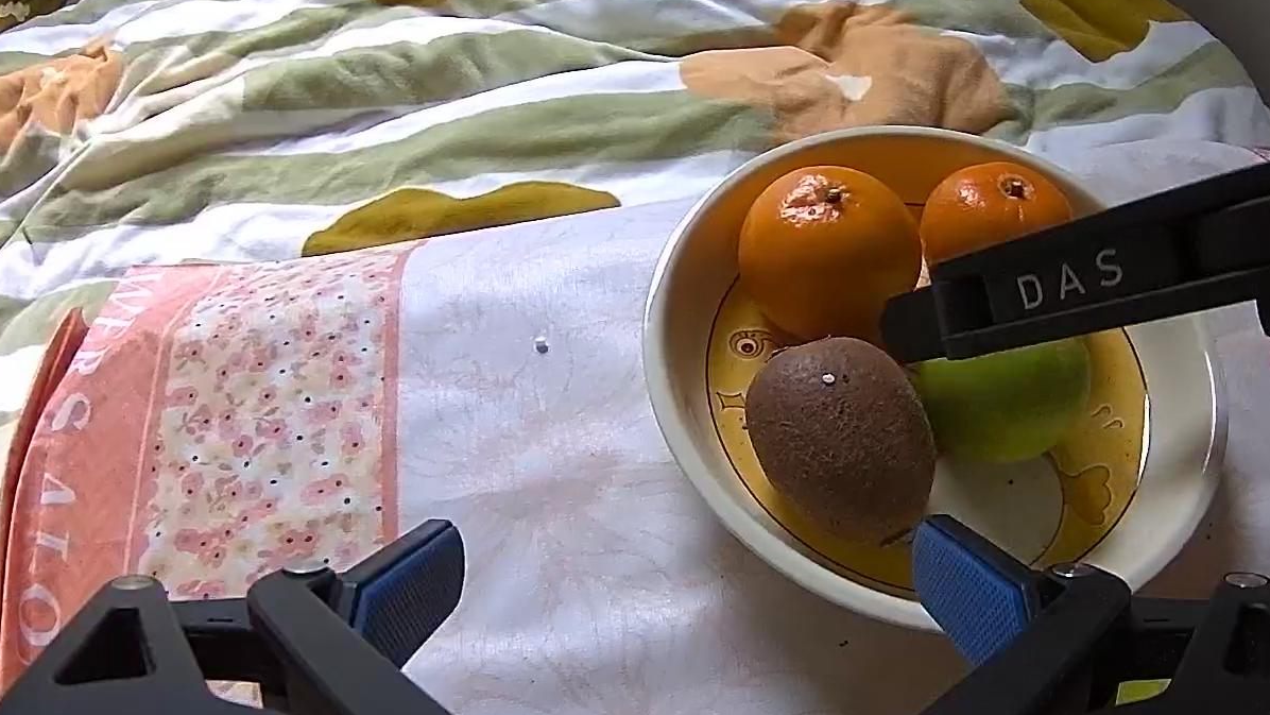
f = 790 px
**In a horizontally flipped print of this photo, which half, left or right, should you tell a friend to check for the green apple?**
left

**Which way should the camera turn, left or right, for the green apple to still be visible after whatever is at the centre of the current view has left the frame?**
right

